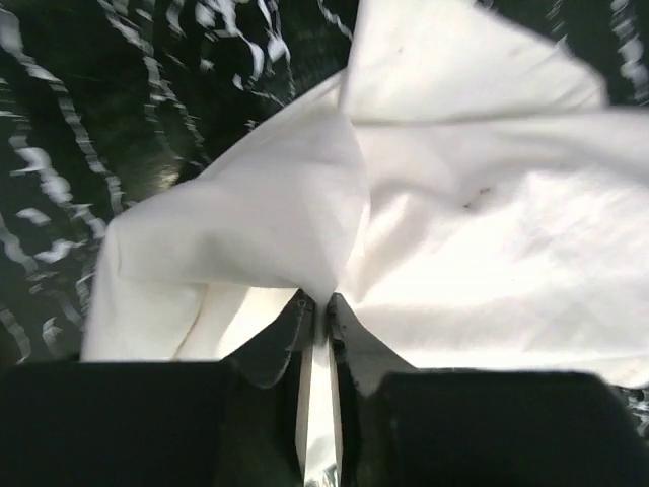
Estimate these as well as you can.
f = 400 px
Q: Give the depth of point (72, 340) relative to the camera.
A: about 225 mm
Q: what is distance of point (538, 128) to the camera
A: about 200 mm
Q: From where this photo was taken, how far away is point (104, 351)?
A: about 192 mm
Q: Of the two, point (574, 349) and point (174, 263), which is closest to the camera?
A: point (174, 263)
Q: In terms of distance to the camera, which is greater: point (407, 162) or point (295, 345)?
A: point (407, 162)
Q: Work out how far point (174, 263) is from point (407, 162).
A: about 119 mm
